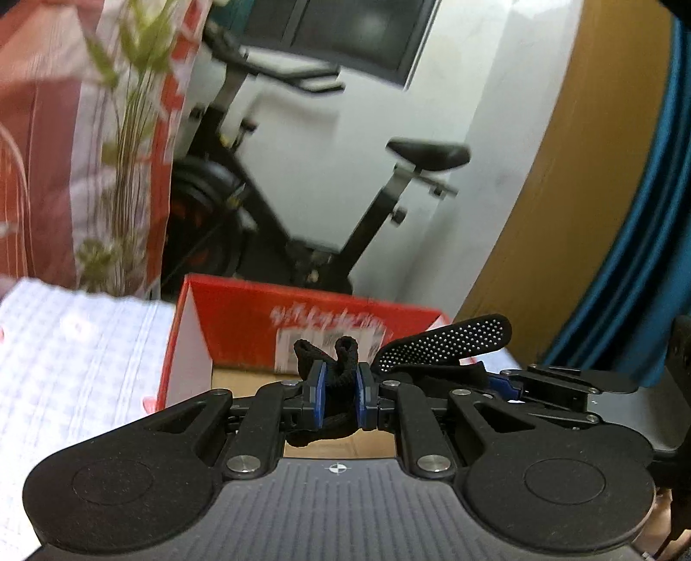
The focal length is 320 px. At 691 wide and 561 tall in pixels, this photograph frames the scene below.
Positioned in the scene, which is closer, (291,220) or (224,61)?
(224,61)

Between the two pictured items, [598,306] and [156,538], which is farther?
[598,306]

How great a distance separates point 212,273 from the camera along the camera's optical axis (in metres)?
1.059

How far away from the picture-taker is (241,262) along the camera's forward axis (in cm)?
108.5

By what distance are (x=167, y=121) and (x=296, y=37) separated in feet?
2.379

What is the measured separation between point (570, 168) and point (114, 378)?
34.73 inches

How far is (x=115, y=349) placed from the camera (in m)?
0.329

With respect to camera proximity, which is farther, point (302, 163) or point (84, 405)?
point (302, 163)

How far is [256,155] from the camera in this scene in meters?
1.119

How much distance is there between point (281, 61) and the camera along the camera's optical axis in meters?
0.965

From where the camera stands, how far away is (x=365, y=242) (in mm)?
992

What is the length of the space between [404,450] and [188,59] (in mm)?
908

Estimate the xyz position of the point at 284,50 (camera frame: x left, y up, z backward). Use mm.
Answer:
(222, 969, -1013)

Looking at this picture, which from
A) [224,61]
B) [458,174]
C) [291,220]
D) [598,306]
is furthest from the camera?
[291,220]

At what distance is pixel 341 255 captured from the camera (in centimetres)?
101.9

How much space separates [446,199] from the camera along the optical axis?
3.749 ft

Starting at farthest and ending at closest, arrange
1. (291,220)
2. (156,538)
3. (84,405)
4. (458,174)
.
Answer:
(291,220)
(458,174)
(84,405)
(156,538)

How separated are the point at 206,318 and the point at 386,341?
216mm

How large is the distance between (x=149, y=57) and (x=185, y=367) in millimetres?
657

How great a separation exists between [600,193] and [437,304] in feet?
2.017

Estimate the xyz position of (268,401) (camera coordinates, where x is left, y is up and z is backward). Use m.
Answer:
(0.021, -0.032, -0.091)

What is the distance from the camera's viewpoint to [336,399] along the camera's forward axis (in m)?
0.135

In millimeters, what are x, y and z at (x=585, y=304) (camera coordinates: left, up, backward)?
(-647, -32, -670)
